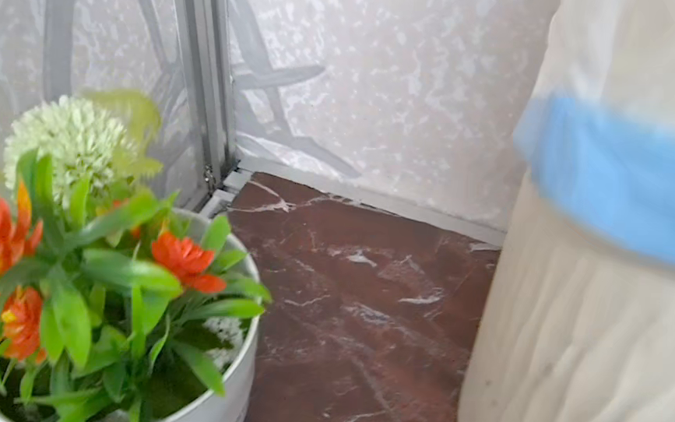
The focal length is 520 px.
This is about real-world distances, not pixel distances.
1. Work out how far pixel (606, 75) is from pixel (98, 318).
16.3 cm
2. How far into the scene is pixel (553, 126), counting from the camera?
16.3 cm
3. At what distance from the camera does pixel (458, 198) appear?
48.6 cm
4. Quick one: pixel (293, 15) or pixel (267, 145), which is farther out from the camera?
pixel (267, 145)
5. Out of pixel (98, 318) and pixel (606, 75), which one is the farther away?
pixel (98, 318)
